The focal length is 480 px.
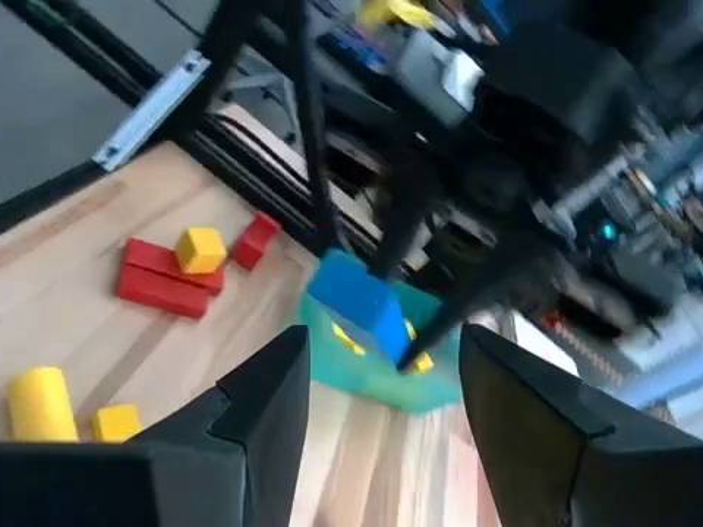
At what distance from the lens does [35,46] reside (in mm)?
1700

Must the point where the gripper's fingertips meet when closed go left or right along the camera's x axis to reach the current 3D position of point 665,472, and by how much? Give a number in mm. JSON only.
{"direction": "right", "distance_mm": 24}

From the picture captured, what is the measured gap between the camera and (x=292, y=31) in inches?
17.81

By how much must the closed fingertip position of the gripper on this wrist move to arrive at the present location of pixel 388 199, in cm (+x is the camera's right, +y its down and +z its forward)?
(1.0, -4.9, 11.8)

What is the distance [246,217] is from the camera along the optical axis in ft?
1.790

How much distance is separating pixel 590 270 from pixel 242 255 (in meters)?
0.342

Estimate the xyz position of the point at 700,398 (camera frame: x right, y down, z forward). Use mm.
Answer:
(2784, 1082, 3836)

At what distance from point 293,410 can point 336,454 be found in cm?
36.2

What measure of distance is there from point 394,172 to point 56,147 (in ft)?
5.302

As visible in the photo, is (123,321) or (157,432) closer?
(157,432)

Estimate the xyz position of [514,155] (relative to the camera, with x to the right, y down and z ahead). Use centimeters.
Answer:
(7.2, -4.7, 21.2)

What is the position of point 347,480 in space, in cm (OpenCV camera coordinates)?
(-0.4, 18.8, 40.9)

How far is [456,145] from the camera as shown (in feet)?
0.723

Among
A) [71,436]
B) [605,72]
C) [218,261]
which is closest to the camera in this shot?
[605,72]

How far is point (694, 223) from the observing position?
3.579 m

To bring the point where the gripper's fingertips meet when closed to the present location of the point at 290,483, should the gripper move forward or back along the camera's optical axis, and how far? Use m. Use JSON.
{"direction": "back", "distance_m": 0.024}

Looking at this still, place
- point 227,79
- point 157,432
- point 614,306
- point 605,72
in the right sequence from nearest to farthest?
point 157,432 → point 605,72 → point 614,306 → point 227,79

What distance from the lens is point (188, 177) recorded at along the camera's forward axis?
521 mm

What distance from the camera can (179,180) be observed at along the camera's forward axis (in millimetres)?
508

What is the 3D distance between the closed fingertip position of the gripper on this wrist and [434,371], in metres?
0.377

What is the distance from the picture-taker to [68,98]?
1.644m

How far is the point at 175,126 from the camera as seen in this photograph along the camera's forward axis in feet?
1.719

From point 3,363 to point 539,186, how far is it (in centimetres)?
32.9

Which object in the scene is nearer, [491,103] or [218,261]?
[491,103]

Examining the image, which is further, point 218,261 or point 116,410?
point 218,261

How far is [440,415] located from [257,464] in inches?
20.48

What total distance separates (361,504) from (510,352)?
0.366 meters
